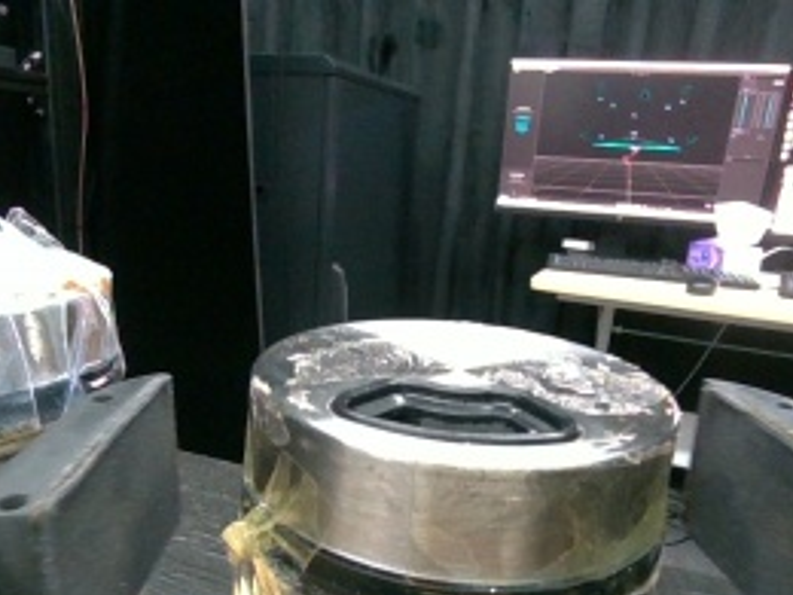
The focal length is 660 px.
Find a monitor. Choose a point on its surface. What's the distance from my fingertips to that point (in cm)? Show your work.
Where the fingertips would meet: pixel (423, 417), depth ≈ 11.2 cm
Monitor: pixel (638, 138), depth ≈ 151.0 cm
Ahead = object depth - fingertip depth = 151.0 - 11.2 = 139.8 cm
Right of the fingertips ≈ 60.9 cm
Down from the fingertips ≈ -53.4 cm
Straight-line distance = √(ahead² + right² + down²) = √(139.8² + 60.9² + (-53.4)²) = 161.6 cm
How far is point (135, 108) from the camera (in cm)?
128.2
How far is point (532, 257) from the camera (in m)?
1.916
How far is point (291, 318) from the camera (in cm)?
153.6
